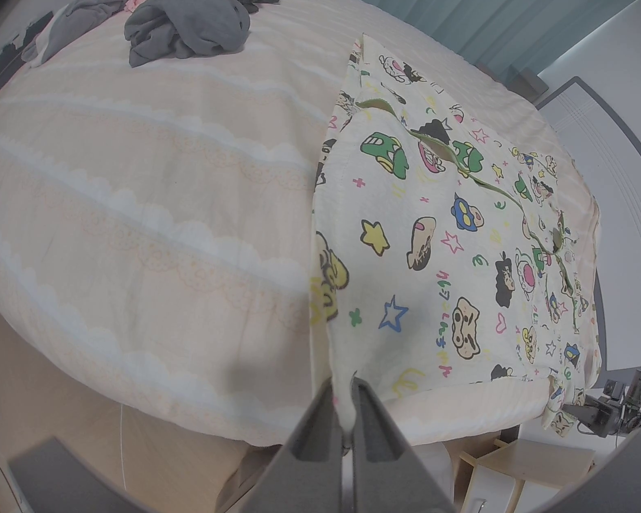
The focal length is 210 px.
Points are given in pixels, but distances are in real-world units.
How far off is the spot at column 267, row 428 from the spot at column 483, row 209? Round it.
27 cm
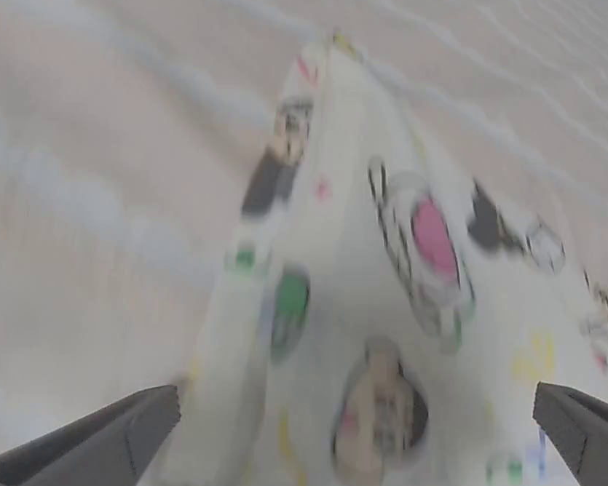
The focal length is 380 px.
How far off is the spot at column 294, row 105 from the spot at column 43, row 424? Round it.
16 cm
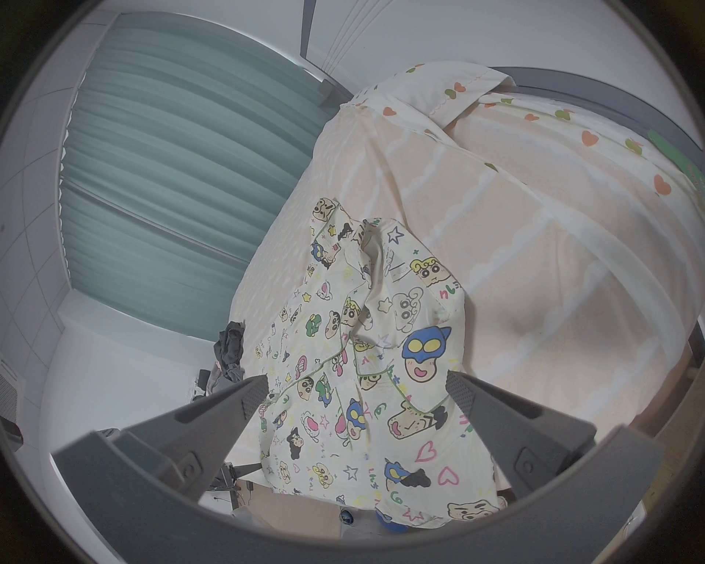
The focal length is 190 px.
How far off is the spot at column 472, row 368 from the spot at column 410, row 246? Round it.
16 cm
